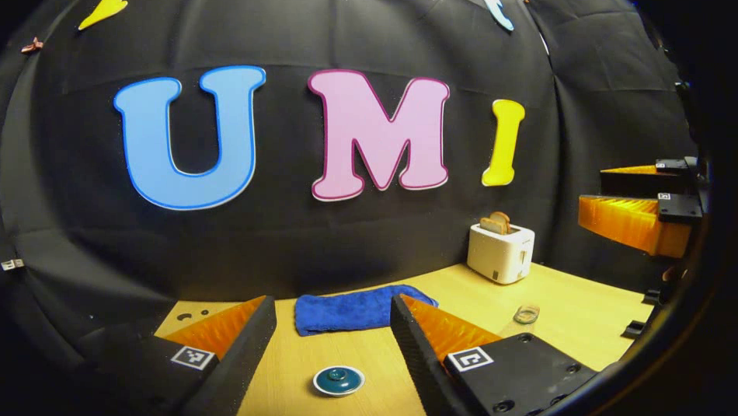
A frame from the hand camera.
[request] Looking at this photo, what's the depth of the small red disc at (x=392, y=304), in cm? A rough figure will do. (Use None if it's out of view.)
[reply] None
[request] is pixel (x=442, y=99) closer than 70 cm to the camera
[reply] yes
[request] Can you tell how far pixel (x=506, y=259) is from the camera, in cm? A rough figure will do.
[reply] 62 cm
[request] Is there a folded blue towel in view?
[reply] yes
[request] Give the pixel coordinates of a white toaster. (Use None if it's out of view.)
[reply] (x=499, y=251)
